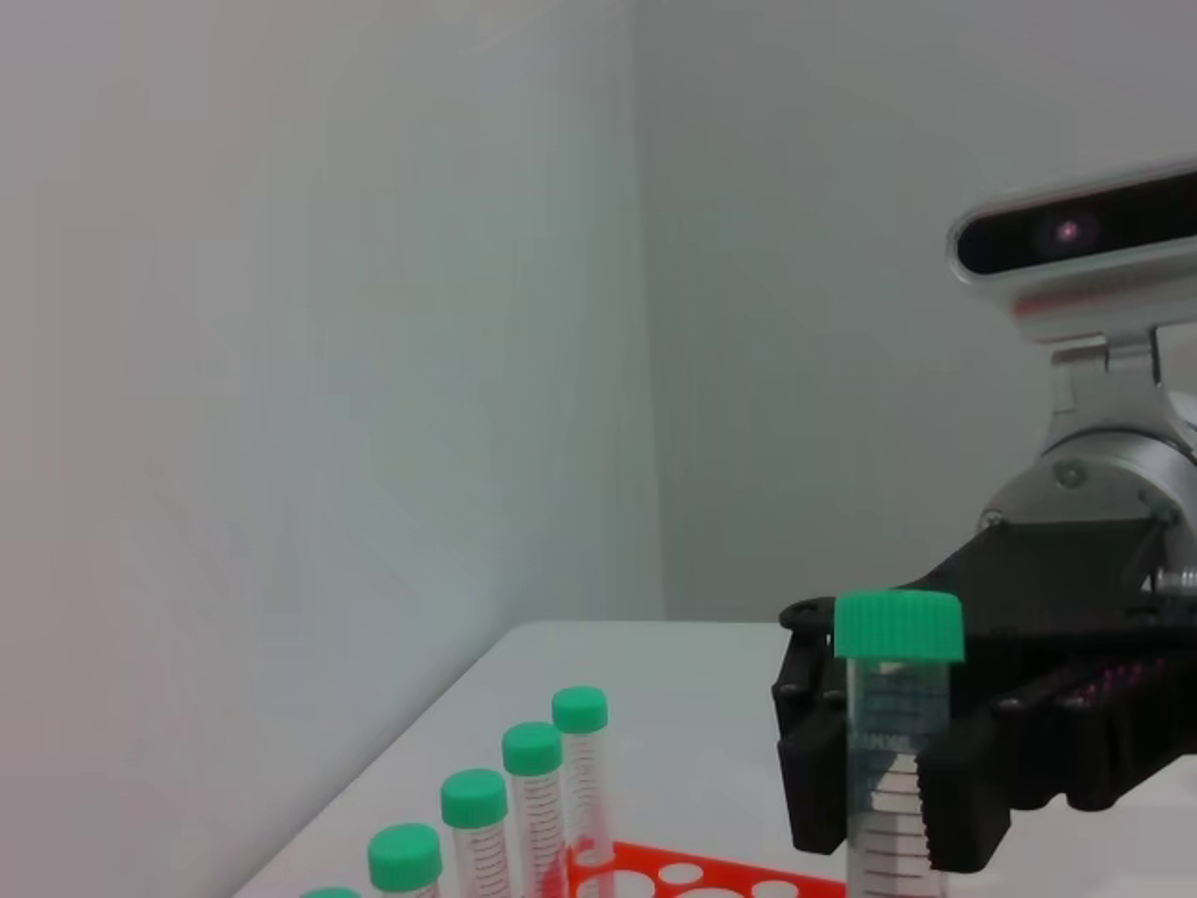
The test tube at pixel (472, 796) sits 13 inches from the camera.
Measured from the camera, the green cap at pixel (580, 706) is 15 inches away.
